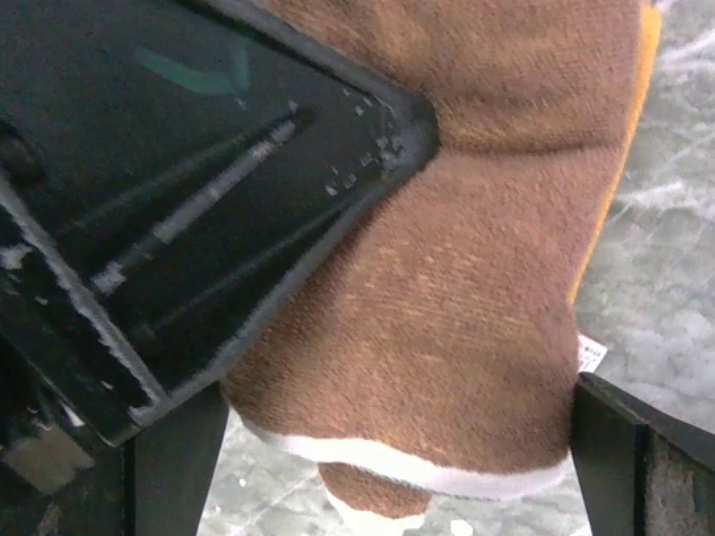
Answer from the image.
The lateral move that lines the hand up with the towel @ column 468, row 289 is 1.6 cm to the right.
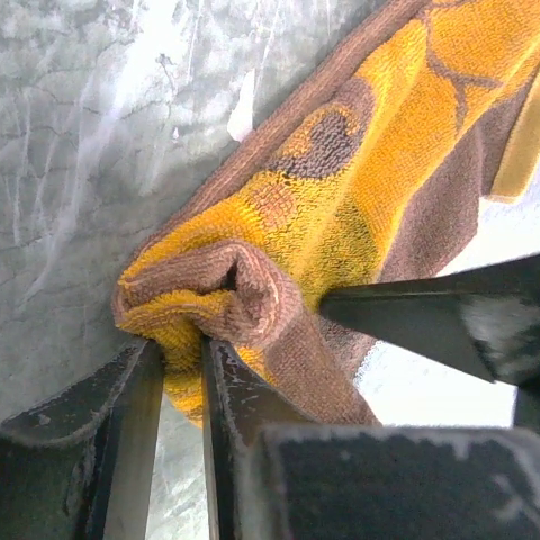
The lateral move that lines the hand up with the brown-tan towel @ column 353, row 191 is 6.0 cm to the right.
